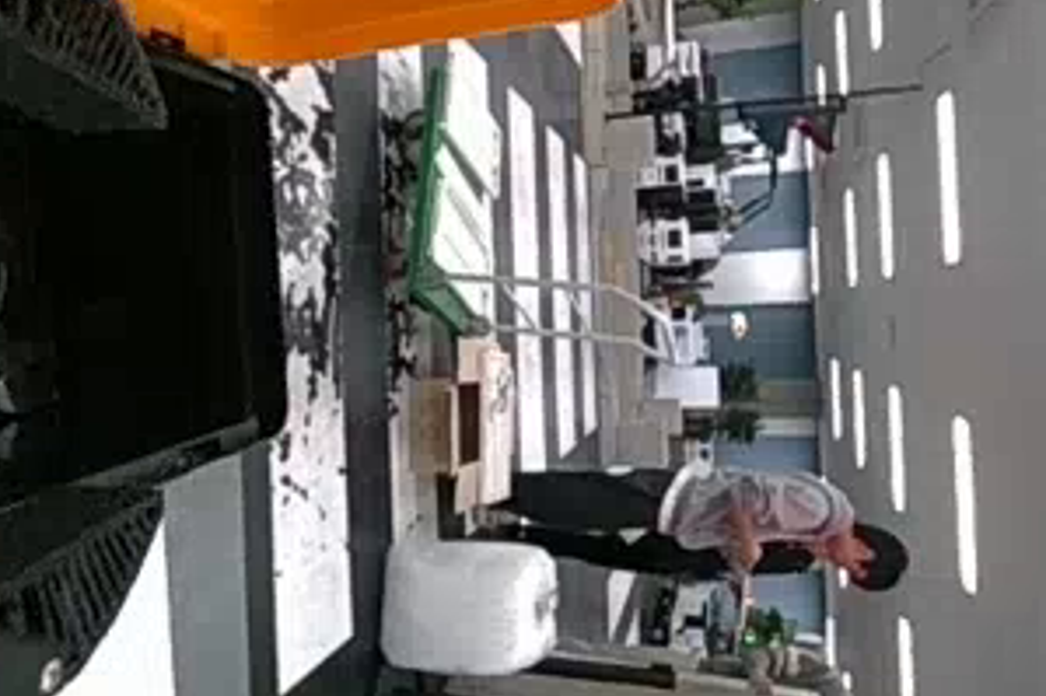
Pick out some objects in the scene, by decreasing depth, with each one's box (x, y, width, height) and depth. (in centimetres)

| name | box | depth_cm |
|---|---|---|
| potted plant | [721, 364, 38, 38] | 1193.0 |
| potted plant | [714, 406, 49, 38] | 1179.2 |
| cardboard box | [409, 339, 109, 175] | 288.6 |
| white plastic container | [381, 542, 175, 133] | 234.4 |

